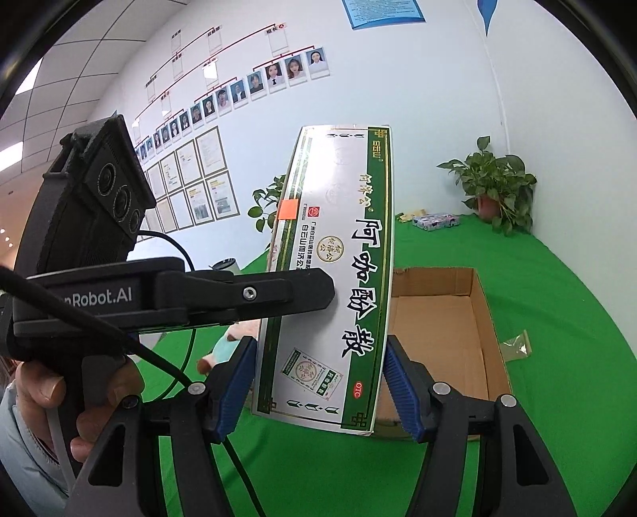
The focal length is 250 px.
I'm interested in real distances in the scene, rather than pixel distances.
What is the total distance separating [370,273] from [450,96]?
129.8 cm

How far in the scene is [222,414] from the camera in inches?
2.69

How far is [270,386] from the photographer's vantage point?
11.6 cm

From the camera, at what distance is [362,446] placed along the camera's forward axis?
26.8 cm

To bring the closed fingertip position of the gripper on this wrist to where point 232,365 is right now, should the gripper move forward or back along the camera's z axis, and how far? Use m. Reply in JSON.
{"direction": "back", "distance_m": 0.037}

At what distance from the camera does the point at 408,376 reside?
0.285 feet

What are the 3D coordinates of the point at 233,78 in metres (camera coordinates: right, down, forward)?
(-0.550, -1.279, 1.112)

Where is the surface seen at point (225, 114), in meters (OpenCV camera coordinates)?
(-0.611, -1.061, 1.258)

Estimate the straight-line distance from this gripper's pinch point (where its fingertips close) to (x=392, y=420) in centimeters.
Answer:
18.5

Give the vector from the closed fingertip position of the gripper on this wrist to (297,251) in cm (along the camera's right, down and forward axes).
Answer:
(-1.2, -5.0, 0.2)

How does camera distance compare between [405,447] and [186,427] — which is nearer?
[186,427]

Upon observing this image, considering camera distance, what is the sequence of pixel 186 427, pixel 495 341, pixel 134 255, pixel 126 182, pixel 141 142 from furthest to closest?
pixel 134 255 > pixel 141 142 > pixel 495 341 > pixel 126 182 > pixel 186 427

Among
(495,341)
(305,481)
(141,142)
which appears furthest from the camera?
(141,142)

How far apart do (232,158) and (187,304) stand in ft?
5.38

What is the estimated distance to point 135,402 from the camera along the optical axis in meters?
0.06

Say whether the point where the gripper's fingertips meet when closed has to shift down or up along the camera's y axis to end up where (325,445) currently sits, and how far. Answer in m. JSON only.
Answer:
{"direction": "down", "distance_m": 0.197}

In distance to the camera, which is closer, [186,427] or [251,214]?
[186,427]

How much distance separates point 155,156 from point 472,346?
2416mm

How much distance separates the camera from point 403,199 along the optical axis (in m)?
1.19

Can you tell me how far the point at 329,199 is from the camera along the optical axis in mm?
135

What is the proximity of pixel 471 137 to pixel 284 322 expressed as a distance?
1.31 m

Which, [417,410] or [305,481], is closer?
[417,410]

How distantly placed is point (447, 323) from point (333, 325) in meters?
0.41

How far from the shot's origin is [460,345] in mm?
374

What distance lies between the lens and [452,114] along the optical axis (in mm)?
876

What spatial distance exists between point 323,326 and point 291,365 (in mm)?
26

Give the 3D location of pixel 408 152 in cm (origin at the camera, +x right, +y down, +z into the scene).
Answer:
(45.4, -63.1, 106.3)
